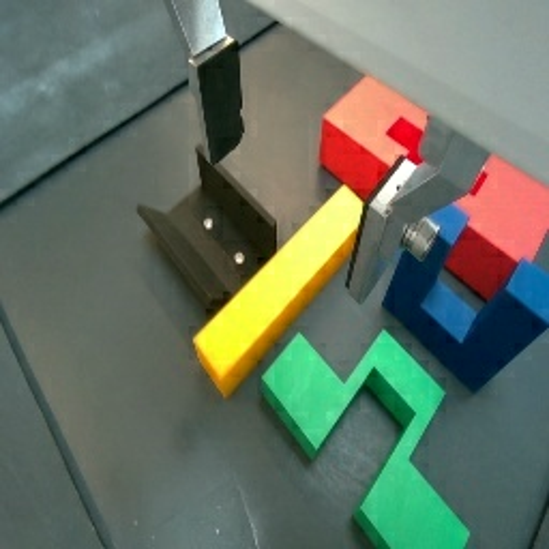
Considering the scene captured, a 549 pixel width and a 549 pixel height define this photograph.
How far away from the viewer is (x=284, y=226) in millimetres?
381

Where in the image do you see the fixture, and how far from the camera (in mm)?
[211, 241], 364 mm

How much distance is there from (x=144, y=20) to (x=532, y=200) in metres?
0.50

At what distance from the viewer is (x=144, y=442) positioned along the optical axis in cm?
28.1

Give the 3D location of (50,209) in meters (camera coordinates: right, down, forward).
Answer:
(-0.259, -0.058, 0.393)

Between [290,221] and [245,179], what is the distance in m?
0.07

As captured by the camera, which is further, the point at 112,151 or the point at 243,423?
the point at 112,151

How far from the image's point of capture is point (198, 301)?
0.34 m

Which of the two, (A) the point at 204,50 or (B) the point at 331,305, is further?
(B) the point at 331,305

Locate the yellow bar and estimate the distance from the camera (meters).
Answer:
[275,294], 0.299 meters

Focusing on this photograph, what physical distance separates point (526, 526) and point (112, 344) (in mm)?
366

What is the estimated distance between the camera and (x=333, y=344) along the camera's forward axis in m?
0.32

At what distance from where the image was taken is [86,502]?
0.26m

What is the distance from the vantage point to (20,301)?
1.116 ft

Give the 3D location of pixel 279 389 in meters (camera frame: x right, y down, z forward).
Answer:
(0.009, 0.070, 0.270)

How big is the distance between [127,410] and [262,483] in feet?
0.42

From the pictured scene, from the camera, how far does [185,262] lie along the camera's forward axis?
31.8cm

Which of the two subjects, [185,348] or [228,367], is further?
[185,348]

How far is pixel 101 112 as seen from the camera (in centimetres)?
44.2
